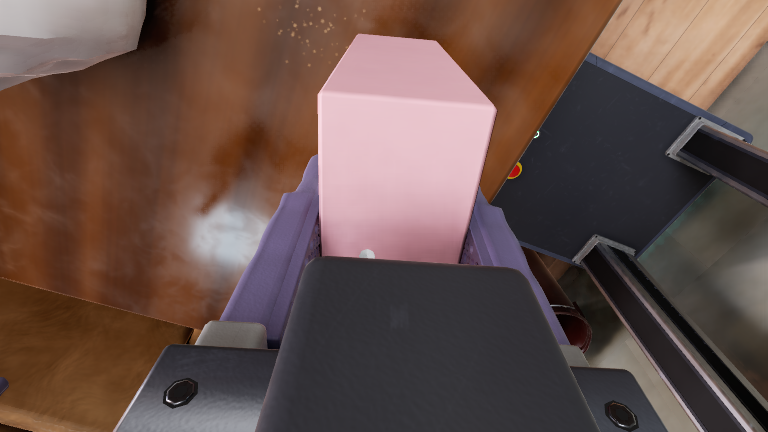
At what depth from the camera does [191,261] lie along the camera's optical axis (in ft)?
1.382

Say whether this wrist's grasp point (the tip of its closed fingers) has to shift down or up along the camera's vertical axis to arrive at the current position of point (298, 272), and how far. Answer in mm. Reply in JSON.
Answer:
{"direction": "down", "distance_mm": 33}

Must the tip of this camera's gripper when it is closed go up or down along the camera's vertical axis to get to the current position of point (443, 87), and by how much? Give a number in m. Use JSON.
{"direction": "up", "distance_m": 0.020}

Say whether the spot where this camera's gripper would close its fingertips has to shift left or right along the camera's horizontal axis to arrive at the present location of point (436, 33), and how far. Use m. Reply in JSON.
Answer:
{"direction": "right", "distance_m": 0.039}

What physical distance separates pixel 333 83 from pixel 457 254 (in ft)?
0.217

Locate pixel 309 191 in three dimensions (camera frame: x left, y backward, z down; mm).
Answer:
(26, -130, -9)

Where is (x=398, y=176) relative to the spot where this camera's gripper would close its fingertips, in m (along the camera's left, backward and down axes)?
(-0.001, 0.060, 0.007)

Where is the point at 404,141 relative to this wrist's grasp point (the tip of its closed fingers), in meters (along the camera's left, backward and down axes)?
(-0.003, 0.065, -0.002)

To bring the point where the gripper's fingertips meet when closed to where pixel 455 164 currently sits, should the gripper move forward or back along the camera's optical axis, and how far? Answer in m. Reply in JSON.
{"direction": "back", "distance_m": 0.062}

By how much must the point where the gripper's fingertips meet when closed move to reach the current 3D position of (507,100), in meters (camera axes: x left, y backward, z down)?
(-0.105, -0.156, -0.083)

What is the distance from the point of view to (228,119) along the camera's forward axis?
33.4 cm

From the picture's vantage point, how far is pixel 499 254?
10.7cm

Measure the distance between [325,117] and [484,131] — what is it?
0.043m

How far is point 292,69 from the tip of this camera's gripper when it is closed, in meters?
0.195

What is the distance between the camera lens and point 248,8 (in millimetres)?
288

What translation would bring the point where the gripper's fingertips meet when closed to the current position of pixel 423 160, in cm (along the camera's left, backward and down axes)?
(-0.8, 6.2, 0.2)

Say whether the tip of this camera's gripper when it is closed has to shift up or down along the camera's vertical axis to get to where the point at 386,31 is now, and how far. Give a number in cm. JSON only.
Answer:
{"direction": "up", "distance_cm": 13.0}

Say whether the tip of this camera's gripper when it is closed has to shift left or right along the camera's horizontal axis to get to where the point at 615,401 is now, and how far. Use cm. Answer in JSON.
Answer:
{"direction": "right", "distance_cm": 3.4}

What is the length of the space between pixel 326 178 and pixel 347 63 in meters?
0.048

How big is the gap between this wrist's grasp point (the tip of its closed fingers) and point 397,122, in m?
0.069
